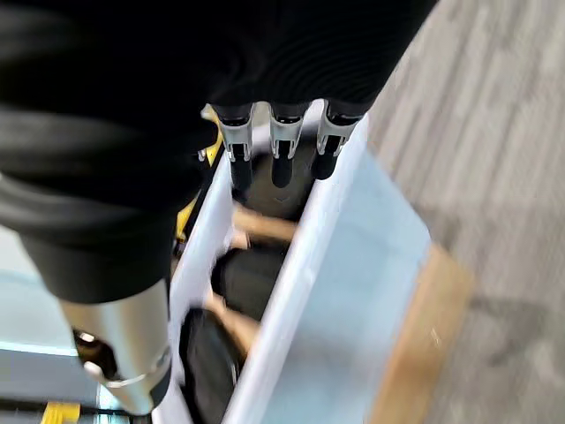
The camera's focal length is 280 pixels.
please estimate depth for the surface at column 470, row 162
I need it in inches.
approximately 22.6 in

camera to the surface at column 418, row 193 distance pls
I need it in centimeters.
approximately 63.0 cm

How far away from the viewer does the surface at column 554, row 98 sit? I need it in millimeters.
approximately 507 mm

